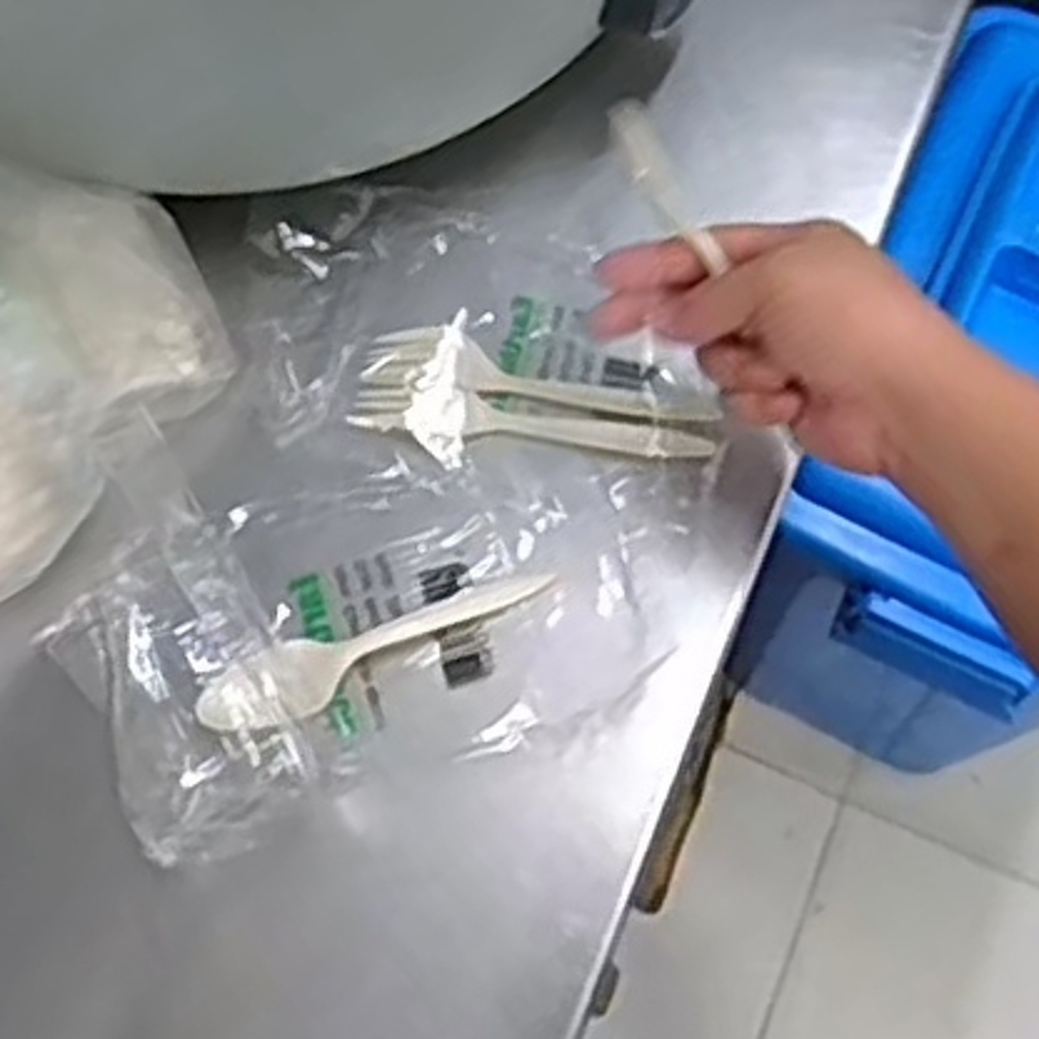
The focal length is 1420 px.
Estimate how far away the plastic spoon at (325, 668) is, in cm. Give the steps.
Edge pixels: (206, 729), (548, 573)
Physical size across the line of sight ≈ 14.2 cm
Size in the image = sqrt((548 - 206)^2 + (729 - 573)^2) = 376 px
Distance = focal length * physical size / size in the image = 1420 * 14.2 / 376 = 53.6 cm
